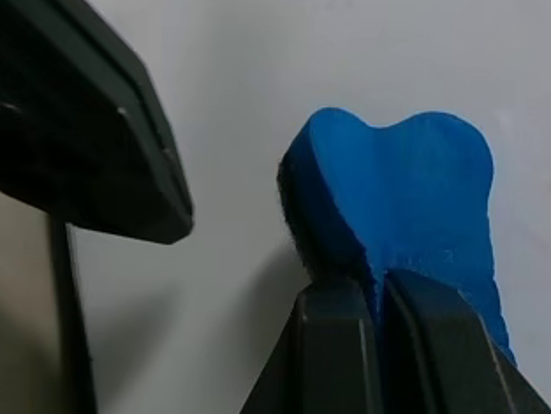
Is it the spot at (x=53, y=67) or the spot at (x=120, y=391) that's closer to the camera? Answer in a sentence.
I'd say the spot at (x=53, y=67).

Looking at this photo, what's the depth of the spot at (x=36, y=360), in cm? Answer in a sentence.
I'd estimate 12.6 centimeters.

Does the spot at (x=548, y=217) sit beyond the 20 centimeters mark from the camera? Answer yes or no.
No.

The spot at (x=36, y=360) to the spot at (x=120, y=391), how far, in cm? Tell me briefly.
About 1.7 centimeters, straight-line.

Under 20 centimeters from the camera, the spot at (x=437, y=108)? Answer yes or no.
Yes.

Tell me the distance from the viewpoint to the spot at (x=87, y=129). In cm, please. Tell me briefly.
Approximately 9.4 centimeters.

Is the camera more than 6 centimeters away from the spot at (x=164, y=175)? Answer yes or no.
Yes.

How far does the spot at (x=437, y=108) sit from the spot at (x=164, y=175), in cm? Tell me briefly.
Around 5.2 centimeters, point to point.

